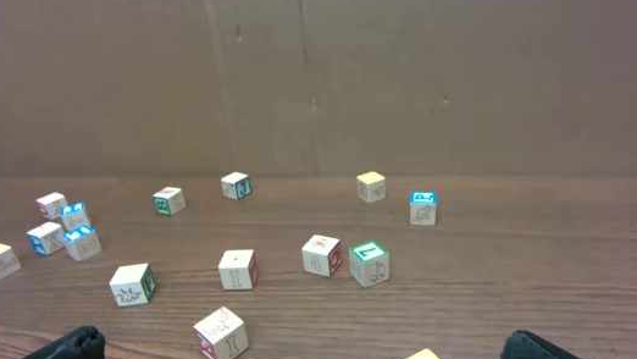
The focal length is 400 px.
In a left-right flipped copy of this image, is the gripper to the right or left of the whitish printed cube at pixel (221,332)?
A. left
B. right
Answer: A.
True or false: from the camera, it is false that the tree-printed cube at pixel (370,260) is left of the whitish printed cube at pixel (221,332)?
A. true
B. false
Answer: A.
